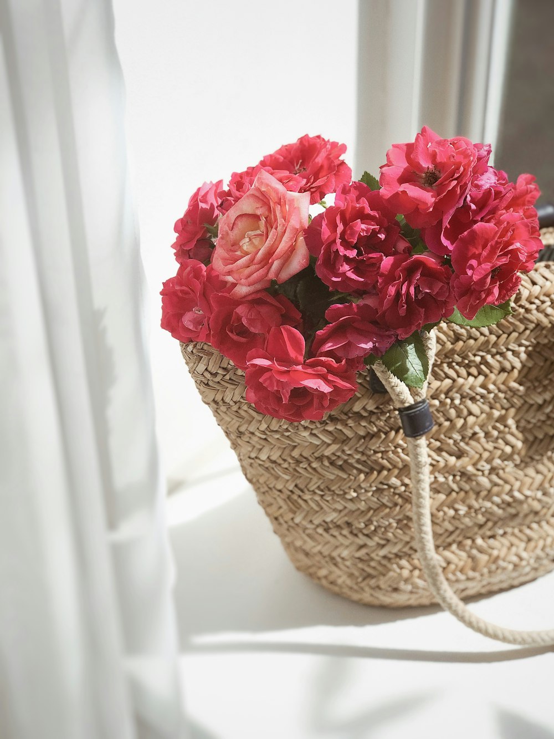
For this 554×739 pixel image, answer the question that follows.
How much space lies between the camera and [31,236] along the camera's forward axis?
41 centimetres

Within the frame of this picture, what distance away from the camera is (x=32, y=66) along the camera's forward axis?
1.27 feet

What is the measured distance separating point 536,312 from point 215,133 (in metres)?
0.51

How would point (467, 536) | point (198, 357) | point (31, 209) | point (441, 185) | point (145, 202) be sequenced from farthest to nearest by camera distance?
point (145, 202)
point (467, 536)
point (198, 357)
point (441, 185)
point (31, 209)

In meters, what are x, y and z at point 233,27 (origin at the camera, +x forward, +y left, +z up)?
(0.88, 0.06, 0.47)

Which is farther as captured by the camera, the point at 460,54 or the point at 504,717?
the point at 460,54

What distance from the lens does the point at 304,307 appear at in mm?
534

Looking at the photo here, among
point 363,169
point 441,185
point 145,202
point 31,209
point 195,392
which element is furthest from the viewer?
point 363,169

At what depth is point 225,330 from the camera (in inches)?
20.7

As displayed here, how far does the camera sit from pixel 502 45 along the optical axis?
1092 millimetres

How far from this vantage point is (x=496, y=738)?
0.59 m

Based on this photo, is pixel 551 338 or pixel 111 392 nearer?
pixel 111 392

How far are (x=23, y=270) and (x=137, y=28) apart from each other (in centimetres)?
51

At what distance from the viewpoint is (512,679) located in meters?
0.65

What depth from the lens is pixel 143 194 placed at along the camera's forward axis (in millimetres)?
829

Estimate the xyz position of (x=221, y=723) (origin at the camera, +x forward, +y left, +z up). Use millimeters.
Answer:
(625, 54, -344)

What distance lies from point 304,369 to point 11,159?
24 cm

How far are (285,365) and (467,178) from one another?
0.66 feet

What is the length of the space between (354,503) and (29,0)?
1.64 ft

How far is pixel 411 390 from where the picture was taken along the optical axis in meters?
0.58

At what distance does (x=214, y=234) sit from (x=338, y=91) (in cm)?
62

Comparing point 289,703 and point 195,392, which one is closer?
point 289,703

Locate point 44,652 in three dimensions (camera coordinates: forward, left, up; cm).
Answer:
(46, 17, -20)
